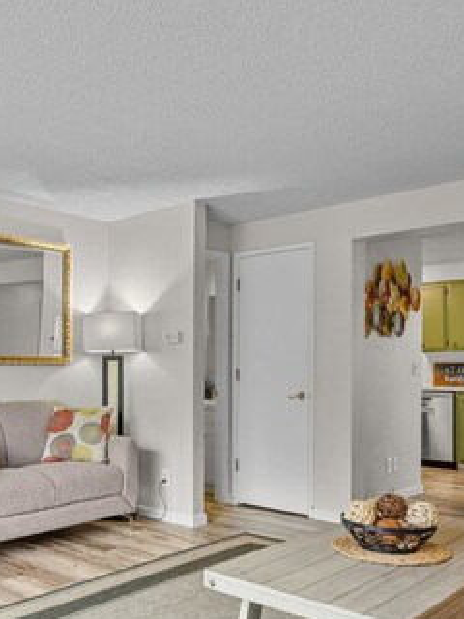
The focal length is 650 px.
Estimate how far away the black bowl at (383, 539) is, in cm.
208.2
